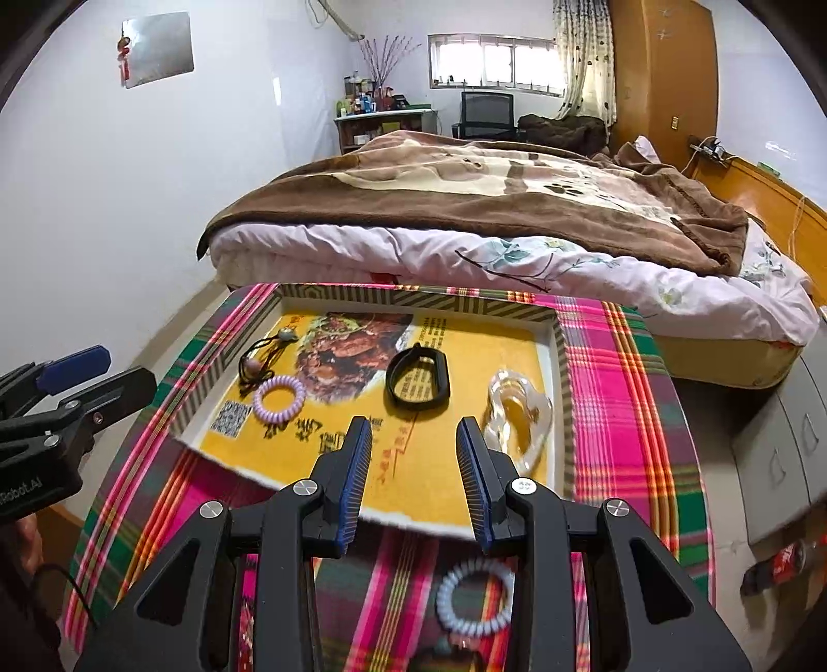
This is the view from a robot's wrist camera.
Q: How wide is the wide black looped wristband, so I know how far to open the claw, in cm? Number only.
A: 5.4
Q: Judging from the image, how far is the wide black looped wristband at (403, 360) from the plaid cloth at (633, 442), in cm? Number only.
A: 22.4
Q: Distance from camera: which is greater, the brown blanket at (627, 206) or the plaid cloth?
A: brown blanket
